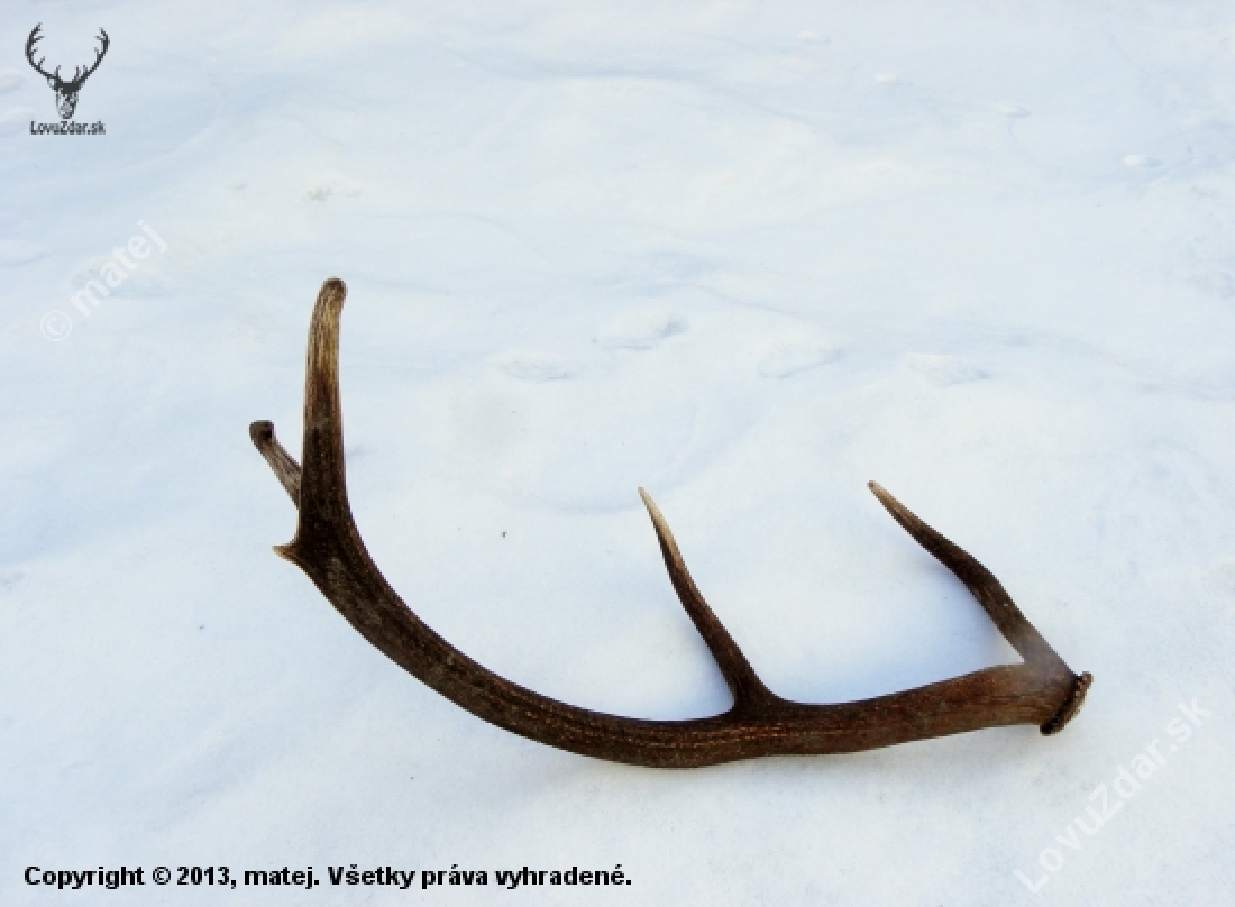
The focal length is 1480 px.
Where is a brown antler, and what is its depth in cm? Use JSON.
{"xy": [647, 737], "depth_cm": 109.3}
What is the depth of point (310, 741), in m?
1.14
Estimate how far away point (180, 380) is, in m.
1.43
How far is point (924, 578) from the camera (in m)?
1.25
